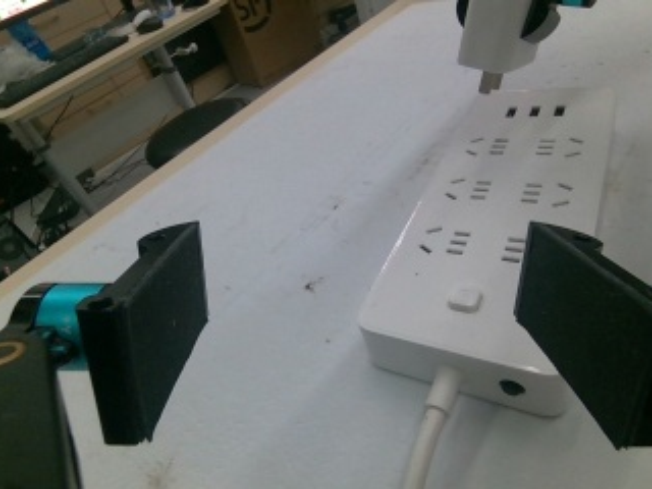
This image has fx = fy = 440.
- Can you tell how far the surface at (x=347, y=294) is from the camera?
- It's roughly 25.2 centimeters from the lens.
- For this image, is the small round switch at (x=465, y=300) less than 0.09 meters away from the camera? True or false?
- False.
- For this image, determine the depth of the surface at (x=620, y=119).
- 29.7 centimeters or so.
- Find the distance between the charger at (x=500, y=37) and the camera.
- Looks like 20.9 centimeters.
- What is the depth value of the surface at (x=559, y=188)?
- That's 22.2 centimeters.
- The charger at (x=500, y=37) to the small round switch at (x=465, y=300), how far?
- Looks like 12.6 centimeters.
